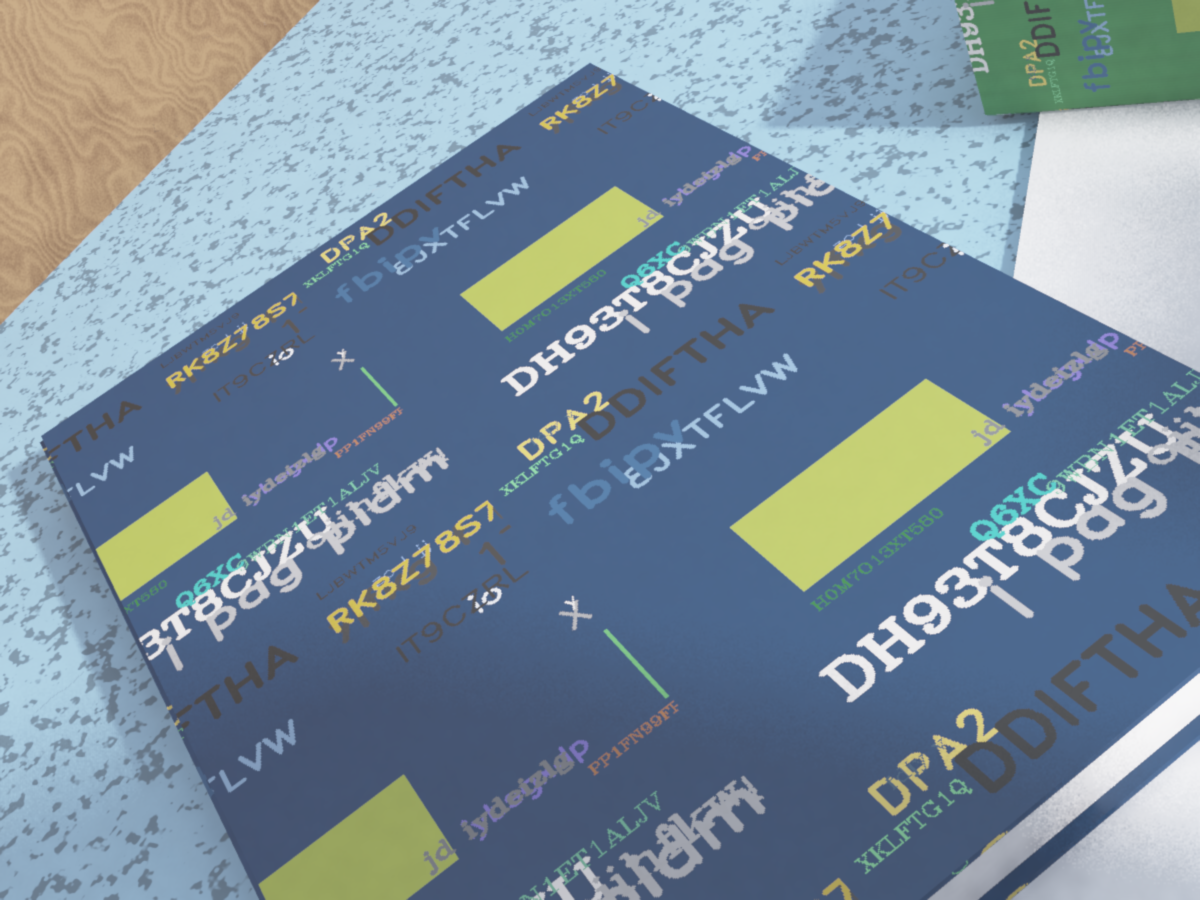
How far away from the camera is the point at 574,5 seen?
0.390m

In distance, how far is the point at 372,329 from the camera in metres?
0.291

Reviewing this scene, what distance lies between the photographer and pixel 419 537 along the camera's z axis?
0.796 ft

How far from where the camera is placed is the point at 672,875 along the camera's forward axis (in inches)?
7.13

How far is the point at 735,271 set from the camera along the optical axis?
0.260 meters

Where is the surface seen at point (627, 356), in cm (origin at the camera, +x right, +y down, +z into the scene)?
(0.4, -1.5, 25.5)

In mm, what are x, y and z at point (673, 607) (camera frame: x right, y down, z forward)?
(10, 21, 211)

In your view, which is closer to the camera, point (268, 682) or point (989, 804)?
point (989, 804)

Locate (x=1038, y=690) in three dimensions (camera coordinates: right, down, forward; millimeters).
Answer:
(50, 28, 180)

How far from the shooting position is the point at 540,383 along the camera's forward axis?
25.9 cm

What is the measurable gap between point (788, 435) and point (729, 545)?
0.83 inches

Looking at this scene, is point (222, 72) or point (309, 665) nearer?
point (309, 665)

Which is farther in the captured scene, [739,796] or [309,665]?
[309,665]

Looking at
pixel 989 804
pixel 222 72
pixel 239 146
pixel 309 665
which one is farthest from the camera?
pixel 222 72

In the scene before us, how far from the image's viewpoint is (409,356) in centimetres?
28.0

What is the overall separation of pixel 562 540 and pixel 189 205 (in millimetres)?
205

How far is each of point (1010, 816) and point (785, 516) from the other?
5.8 centimetres

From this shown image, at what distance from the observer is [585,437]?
24.4 centimetres

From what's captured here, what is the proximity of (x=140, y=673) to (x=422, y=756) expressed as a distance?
8.0 cm

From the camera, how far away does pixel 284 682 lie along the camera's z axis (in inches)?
9.09

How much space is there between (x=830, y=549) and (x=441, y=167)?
0.152 metres

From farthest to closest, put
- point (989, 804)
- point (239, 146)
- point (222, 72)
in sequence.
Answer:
point (222, 72)
point (239, 146)
point (989, 804)

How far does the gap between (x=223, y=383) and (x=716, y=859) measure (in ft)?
0.515
